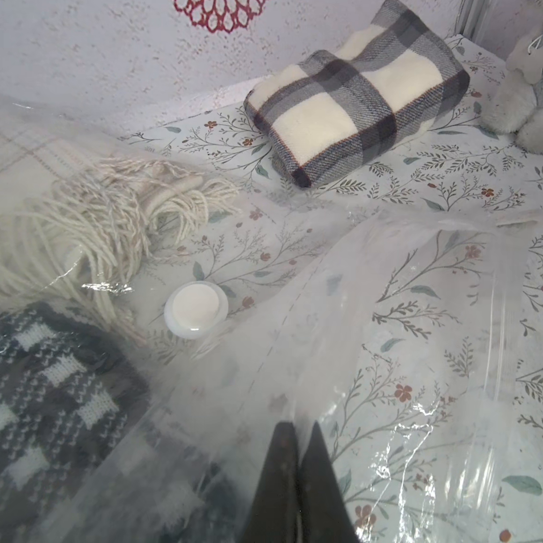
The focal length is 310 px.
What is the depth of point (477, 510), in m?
0.210
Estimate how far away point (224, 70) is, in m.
0.490
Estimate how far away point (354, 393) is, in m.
0.248
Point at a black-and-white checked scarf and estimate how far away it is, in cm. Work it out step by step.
Location: (358, 99)
Opposite edges: (274, 151), (442, 40)
Size in pixels = √((442 − 274)² + (151 − 40)²) = 201 px
Actual size ≈ 26.1 cm
Distance from the camera = focal length × actual size / size in pixels = 310 × 26.1 / 201 = 40.3 cm
